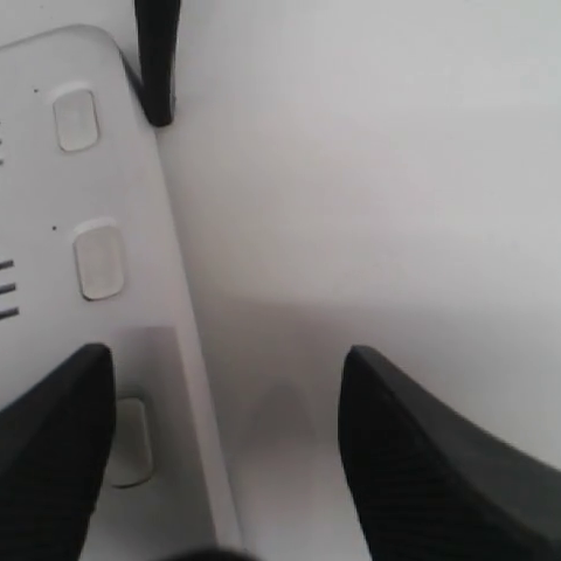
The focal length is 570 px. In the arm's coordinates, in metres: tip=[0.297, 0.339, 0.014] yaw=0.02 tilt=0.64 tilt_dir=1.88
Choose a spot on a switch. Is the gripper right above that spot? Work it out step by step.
Switch: at (131, 438)
Where the gripper would land: (246, 415)
Offset right in the picture ≈ -0.021 m
Offset up in the picture ≈ -0.005 m
Picture right, in the arm's axes = (cos(yaw), sin(yaw)) = (cos(0.02), sin(0.02)) = (1.000, 0.020)
Picture up, in the arm's axes = (-sin(yaw), cos(yaw)) = (-0.020, 1.000)
Move = offset right × picture right + offset up × picture up = -0.021 × (1.000, 0.020) + (-0.005) × (-0.020, 1.000) = (-0.021, -0.005) m
Target = tip + move = (0.297, 0.339) + (-0.021, -0.005) = (0.276, 0.334) m
Distance to move = √((-0.021)² + (-0.005)²) = 0.022 m
Lined up (within 0.02 m)? 0.022 ≥ 0.02, so no
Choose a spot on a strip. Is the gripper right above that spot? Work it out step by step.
Strip: at (23, 222)
Where the gripper would land: (246, 415)
Offset right in the picture ≈ -0.054 m
Offset up in the picture ≈ 0.046 m
Picture right, in the arm's axes = (cos(yaw), sin(yaw)) = (cos(0.02), sin(0.02)) = (1.000, 0.020)
Picture up, in the arm's axes = (-sin(yaw), cos(yaw)) = (-0.020, 1.000)
Move = offset right × picture right + offset up × picture up = -0.054 × (1.000, 0.020) + 0.046 × (-0.020, 1.000) = (-0.055, 0.045) m
Target = tip + move = (0.297, 0.339) + (-0.055, 0.045) = (0.242, 0.384) m
Distance to move = √((-0.055)² + 0.045²) = 0.071 m
Lined up (within 0.02 m)? 0.071 ≥ 0.02, so no
